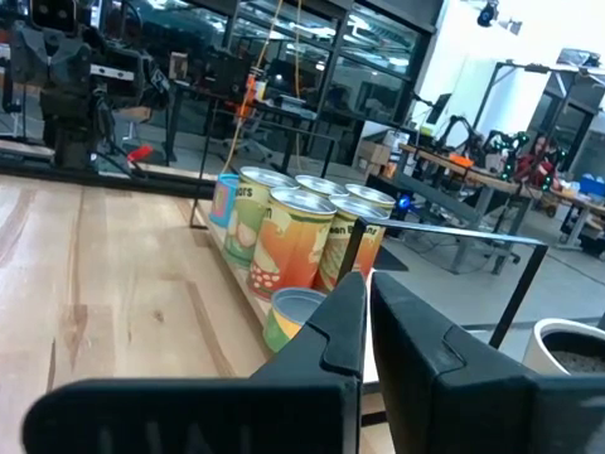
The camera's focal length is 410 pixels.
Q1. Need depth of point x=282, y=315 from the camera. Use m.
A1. 0.32 metres

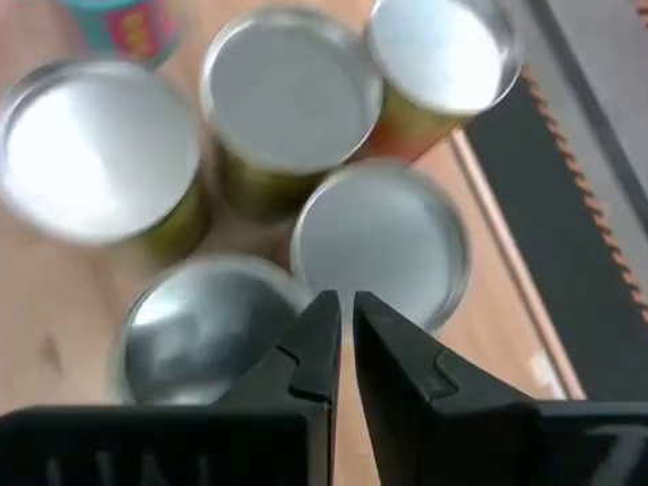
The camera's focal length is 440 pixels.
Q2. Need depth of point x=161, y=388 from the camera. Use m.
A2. 0.14 metres

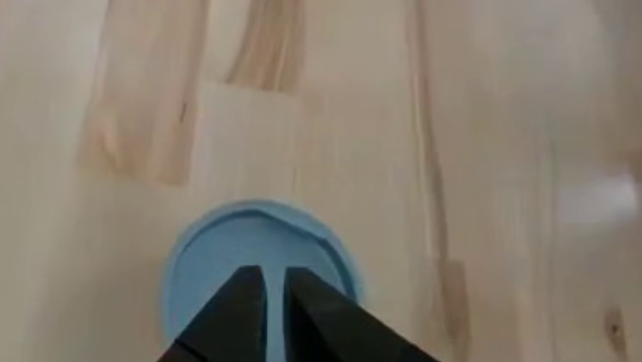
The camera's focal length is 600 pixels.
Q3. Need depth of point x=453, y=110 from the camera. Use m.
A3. 0.28 metres

